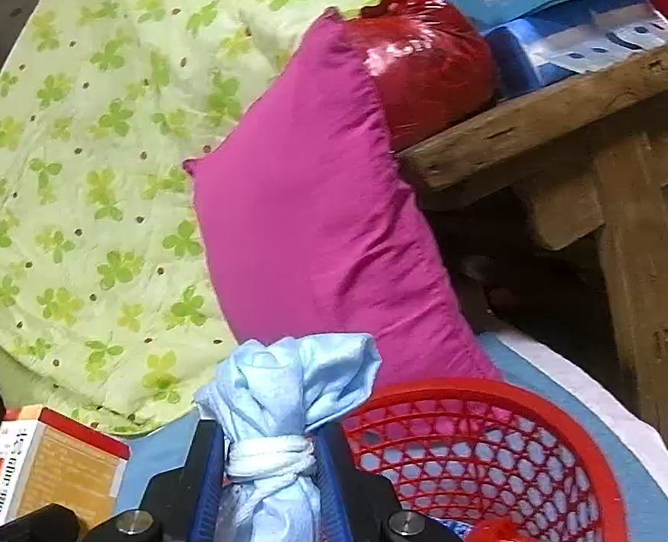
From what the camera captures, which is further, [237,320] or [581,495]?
[237,320]

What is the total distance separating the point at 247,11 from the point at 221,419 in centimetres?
71.2

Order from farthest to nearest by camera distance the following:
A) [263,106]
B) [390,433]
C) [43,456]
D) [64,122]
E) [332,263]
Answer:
[64,122] > [263,106] > [332,263] > [390,433] > [43,456]

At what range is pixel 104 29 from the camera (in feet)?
3.428

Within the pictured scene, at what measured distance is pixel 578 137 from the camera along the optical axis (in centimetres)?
41.7

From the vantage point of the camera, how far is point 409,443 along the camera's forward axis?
28.5cm

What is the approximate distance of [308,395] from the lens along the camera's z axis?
0.410ft

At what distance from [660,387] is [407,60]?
0.495 m

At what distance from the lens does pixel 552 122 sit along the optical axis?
0.377 meters

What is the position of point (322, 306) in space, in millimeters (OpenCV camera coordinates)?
(-9, 29, 379)

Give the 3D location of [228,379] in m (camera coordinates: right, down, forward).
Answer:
(-0.029, 0.030, 0.123)

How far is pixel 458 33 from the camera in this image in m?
0.412

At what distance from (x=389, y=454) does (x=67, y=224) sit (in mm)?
1108

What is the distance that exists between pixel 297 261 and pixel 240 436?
0.279m

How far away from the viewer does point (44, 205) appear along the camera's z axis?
108.0 cm

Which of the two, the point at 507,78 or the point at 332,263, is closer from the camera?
the point at 332,263

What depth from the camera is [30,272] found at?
1.070 m

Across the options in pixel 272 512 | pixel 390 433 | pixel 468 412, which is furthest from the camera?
pixel 390 433

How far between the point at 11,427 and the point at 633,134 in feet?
1.912

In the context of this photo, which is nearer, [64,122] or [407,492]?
[407,492]

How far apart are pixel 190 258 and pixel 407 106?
82.0cm

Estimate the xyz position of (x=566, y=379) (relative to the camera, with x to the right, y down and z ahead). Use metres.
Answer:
(0.252, 0.109, 0.449)

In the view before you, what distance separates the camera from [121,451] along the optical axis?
17.8 centimetres
